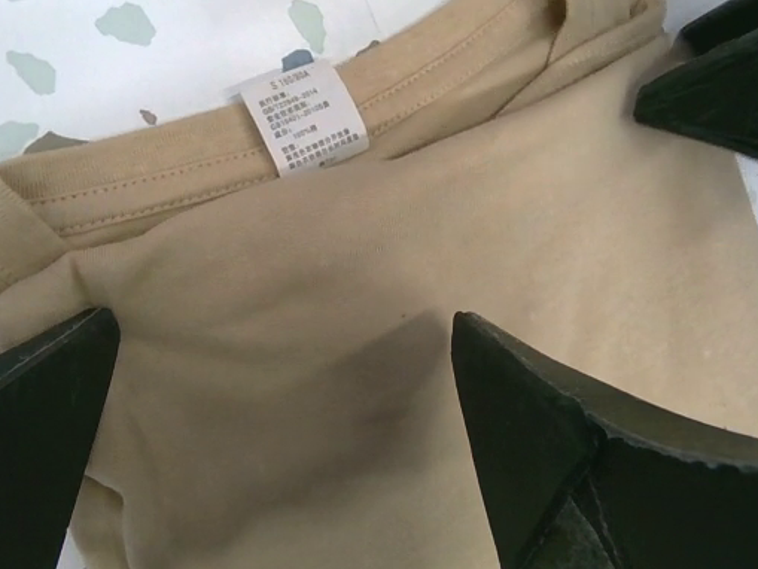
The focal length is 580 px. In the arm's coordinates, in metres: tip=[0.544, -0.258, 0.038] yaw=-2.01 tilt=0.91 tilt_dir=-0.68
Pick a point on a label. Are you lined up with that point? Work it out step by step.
Label: at (306, 112)
Spot straight below the gripper: (281, 324)
Error right in the picture: about 0.010 m
Error up in the picture: about 0.058 m
Picture right, in the arm's axes = (cos(yaw), sin(yaw)) = (cos(-2.01), sin(-2.01)) = (-0.425, -0.905)
Picture up, in the arm's axes = (-sin(yaw), cos(yaw)) = (0.905, -0.425)
Move = error right * picture right + error up * picture up = 0.010 * (-0.425, -0.905) + 0.058 * (0.905, -0.425) = (0.048, -0.034) m
New position = tip + move = (0.544, -0.258) + (0.048, -0.034) = (0.592, -0.292) m
Distance to move = sqrt(0.048^2 + (-0.034)^2) = 0.059 m
Lined up (within 0.02 m)? 0.059 >= 0.02, so no
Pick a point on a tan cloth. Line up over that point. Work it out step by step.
Tan cloth: at (282, 435)
Spot straight below the gripper: (281, 324)
Error right in the picture: about 0.001 m
Error up in the picture: about -0.028 m
Picture right, in the arm's axes = (cos(yaw), sin(yaw)) = (cos(-2.01), sin(-2.01)) = (-0.425, -0.905)
Picture up, in the arm's axes = (-sin(yaw), cos(yaw)) = (0.905, -0.425)
Move = error right * picture right + error up * picture up = 0.001 * (-0.425, -0.905) + (-0.028) * (0.905, -0.425) = (-0.026, 0.011) m
New position = tip + move = (0.544, -0.258) + (-0.026, 0.011) = (0.518, -0.247) m
Distance to move = sqrt((-0.026)^2 + 0.011^2) = 0.028 m
Lined up before moving (within 0.02 m)? 0.028 >= 0.02, so no
